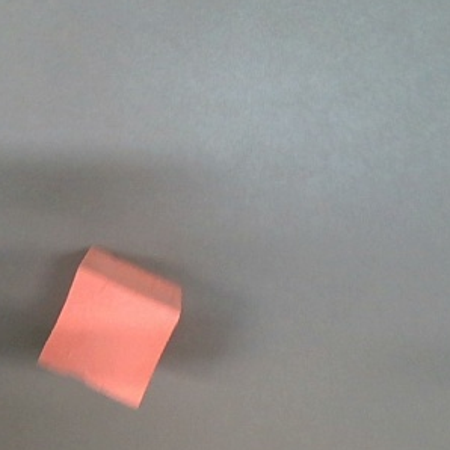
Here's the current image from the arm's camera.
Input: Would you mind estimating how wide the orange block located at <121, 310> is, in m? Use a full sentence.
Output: The orange block located at <121, 310> has a width of 0.059 m.
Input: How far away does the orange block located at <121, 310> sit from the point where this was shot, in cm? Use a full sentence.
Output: The orange block located at <121, 310> sits 31.7 cm from the camera.
